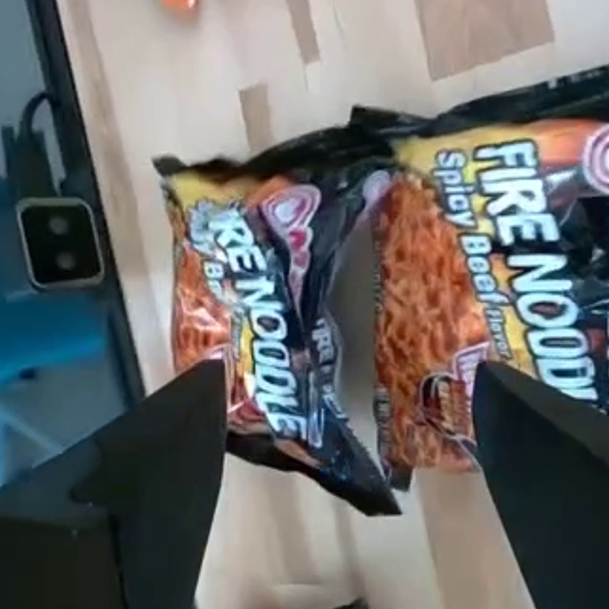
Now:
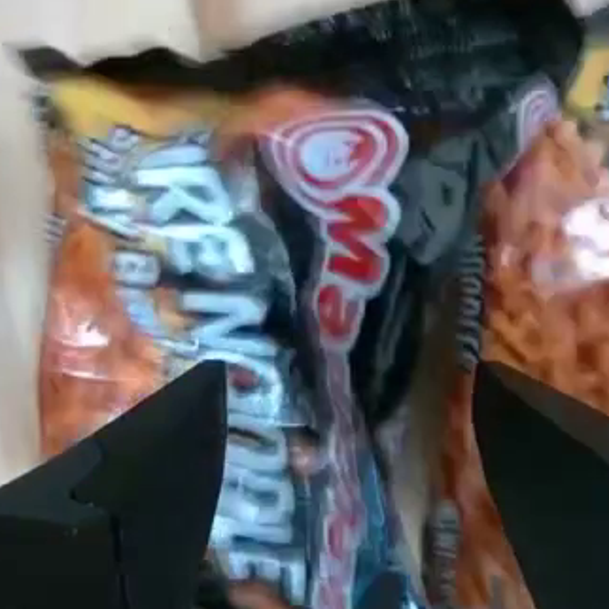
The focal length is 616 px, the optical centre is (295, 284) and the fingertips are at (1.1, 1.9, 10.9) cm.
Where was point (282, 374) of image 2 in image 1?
[284, 317]
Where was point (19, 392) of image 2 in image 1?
[162, 343]
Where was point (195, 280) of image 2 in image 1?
[240, 275]
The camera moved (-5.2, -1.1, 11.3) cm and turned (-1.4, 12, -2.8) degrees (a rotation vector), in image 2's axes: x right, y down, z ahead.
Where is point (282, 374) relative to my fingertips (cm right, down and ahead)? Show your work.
Same point in image 1: (284, 317)
Lens distortion: small
With the camera's turn undone = (284, 317) rotated by (1.4, -12, 2.8) degrees = (151, 299)
Disparity in x = 151 - 282 = -131 px
Pixels from centre = 151 - 295 = -144 px
Depth = (focal length * move right - pixels from centre * move ahead) / disparity = (616 * (-5.2) - (-144) * 11.3) / (-131) = (-3203.2 - (-1627.2)) / (-131) = -1576 / (-131) = 12.0 cm
Right of the camera = (x - centre x) * depth / focal length = (282 - 295) * 12.0 / 616 = -0.3 cm
Down from the camera = (y - centre y) * depth / focal length = (374 - 284) * 12.0 / 616 = 1.8 cm
Offset = (right, down, depth) - fingertips = (-0.3, 1.8, 12.0) - (1.1, 1.9, 10.9) = (-1.4, -0.1, 1.1) cm
Between the fingers? maybe
